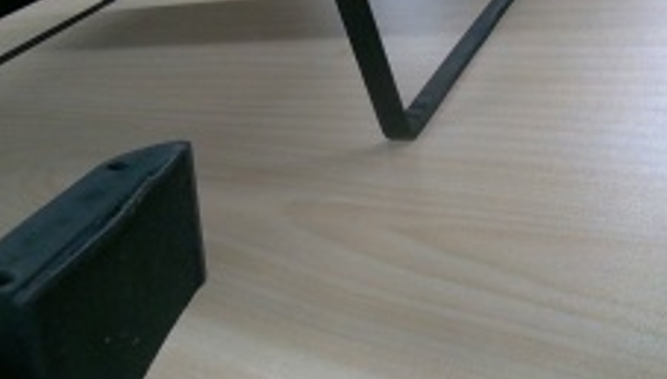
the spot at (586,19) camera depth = 19.0 centimetres
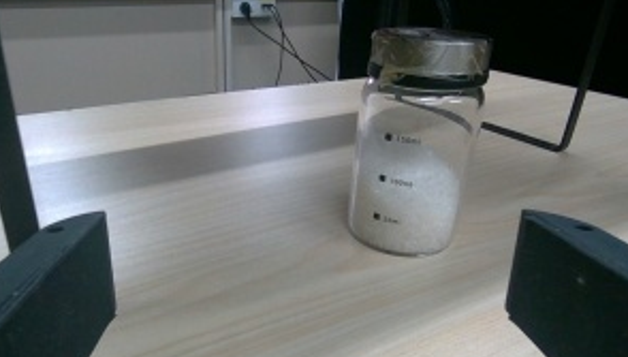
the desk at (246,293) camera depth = 25.6 centimetres
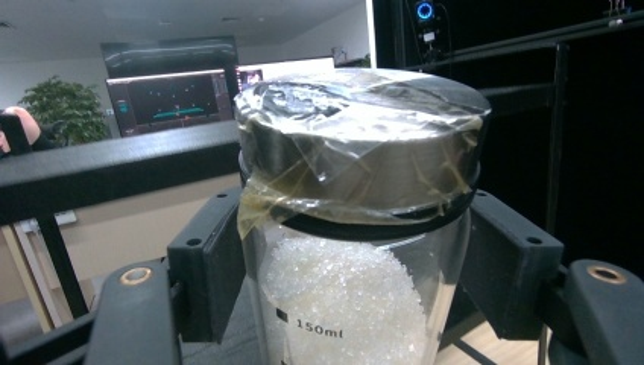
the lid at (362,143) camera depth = 6.0 centimetres
